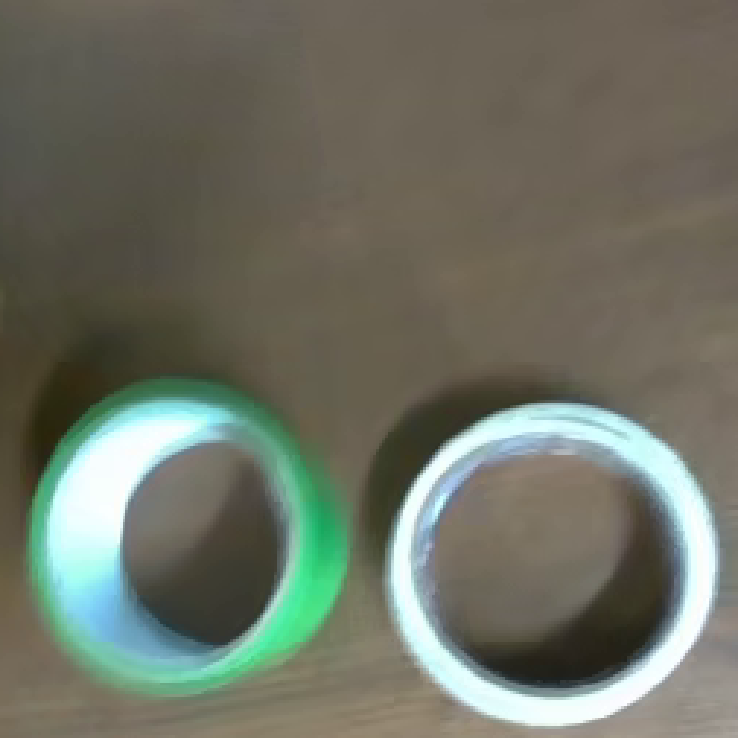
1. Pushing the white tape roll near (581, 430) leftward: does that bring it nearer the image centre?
yes
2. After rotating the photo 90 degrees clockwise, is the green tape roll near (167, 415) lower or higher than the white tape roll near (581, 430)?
higher
